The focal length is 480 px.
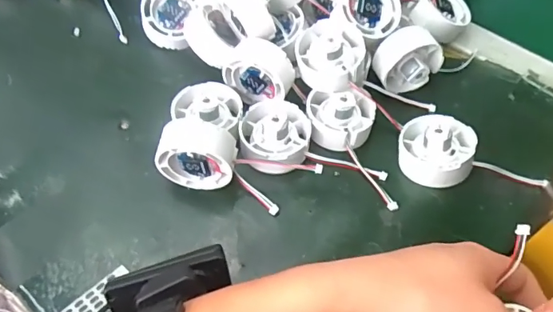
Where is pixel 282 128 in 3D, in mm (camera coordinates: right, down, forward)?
(5, -21, 358)

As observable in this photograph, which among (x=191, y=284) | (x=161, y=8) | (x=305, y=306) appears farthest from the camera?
(x=161, y=8)

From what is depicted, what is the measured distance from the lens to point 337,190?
0.36m

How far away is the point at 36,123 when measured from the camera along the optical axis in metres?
0.48

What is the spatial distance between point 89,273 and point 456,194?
0.27 meters

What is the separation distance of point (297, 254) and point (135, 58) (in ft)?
0.76

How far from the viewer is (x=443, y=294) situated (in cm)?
22.4

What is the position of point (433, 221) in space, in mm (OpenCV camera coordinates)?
(113, 47, 342)

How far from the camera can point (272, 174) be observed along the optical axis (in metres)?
0.36

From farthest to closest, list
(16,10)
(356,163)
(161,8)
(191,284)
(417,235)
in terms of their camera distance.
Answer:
1. (16,10)
2. (161,8)
3. (356,163)
4. (417,235)
5. (191,284)

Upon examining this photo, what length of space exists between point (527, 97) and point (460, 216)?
141 mm

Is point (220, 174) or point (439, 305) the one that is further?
point (220, 174)

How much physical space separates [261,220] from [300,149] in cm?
6.1

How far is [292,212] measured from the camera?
1.140 ft

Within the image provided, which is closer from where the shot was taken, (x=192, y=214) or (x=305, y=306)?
(x=305, y=306)

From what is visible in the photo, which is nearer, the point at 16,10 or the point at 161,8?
the point at 161,8

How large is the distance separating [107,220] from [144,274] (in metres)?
0.08

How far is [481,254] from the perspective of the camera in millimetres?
250

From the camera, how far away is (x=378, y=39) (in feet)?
1.30

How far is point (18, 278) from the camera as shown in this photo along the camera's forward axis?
0.31m

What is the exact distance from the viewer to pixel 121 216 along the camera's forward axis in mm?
342

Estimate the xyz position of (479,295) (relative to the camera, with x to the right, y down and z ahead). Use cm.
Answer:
(9.6, 6.6, 22.6)

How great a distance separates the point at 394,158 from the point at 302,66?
0.340 ft
